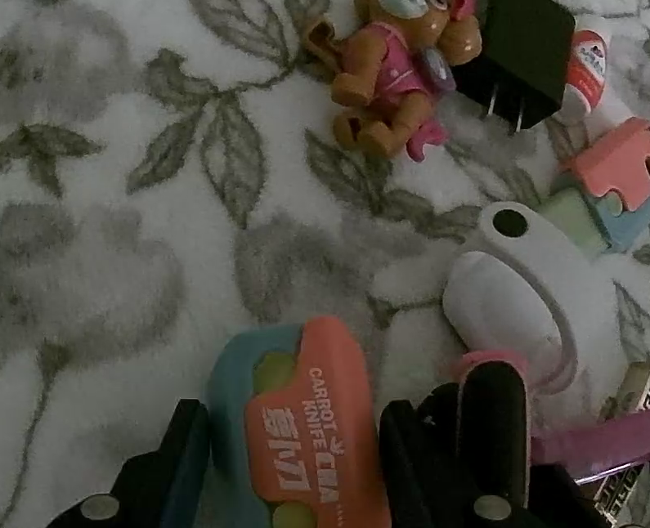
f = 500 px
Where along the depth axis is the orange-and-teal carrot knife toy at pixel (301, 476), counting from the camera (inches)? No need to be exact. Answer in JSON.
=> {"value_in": 4}
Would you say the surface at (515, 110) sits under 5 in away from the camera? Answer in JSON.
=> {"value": false}
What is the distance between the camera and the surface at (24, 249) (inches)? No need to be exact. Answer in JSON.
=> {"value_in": 5}
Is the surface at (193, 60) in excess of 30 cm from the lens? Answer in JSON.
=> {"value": false}
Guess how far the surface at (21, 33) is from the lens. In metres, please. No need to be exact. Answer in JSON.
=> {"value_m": 0.14}
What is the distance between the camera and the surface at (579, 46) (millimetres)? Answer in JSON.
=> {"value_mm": 189}
